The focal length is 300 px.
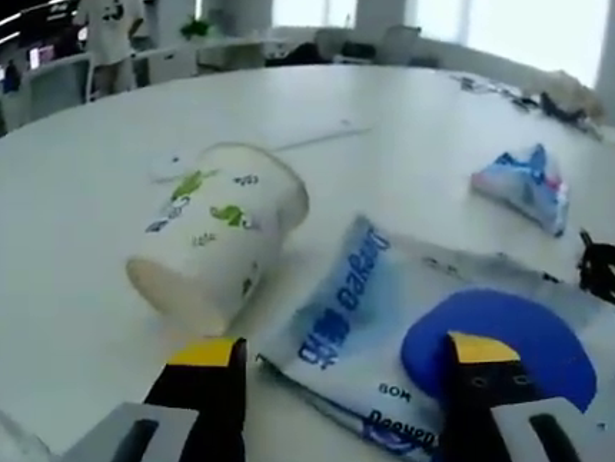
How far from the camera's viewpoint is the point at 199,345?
103mm

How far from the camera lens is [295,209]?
154 millimetres

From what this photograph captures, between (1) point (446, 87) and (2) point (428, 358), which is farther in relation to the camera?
(1) point (446, 87)

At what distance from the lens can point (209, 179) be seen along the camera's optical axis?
0.134 m

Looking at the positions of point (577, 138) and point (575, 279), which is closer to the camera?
point (575, 279)

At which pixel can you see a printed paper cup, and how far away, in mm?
(220,231), 119 mm

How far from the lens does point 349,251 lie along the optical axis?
0.502 feet

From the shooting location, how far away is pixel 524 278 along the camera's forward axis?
149 mm

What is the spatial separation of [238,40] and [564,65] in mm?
2980

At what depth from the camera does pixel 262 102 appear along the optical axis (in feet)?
1.594

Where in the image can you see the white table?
(60, 202)

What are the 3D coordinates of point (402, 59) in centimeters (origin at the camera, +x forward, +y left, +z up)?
(170.0, -61.2, 112.6)

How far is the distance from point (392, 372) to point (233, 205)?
97 millimetres

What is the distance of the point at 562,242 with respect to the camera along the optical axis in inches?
7.74

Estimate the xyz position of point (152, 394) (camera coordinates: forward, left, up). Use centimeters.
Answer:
(7.4, 4.7, -4.9)

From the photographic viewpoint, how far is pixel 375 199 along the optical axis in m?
0.241

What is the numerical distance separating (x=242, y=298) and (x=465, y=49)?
2587 millimetres

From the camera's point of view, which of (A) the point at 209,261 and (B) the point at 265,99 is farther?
(B) the point at 265,99

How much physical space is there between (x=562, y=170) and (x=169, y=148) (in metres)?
0.550
